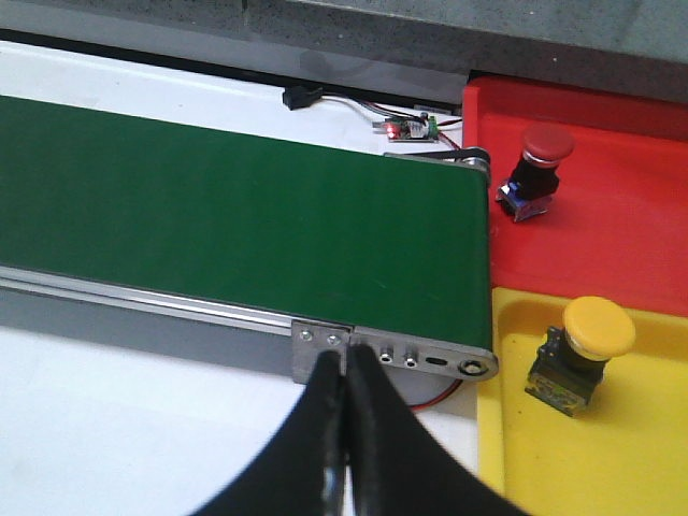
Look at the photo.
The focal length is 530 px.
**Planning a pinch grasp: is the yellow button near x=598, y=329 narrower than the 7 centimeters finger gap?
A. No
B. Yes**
B.

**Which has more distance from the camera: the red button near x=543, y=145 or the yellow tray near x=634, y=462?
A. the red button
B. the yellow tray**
A.

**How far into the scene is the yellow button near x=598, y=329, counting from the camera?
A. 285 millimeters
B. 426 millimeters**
A.

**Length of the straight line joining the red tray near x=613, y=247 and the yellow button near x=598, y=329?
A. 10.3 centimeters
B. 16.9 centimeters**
B.

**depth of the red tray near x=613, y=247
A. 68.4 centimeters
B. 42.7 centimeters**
B.

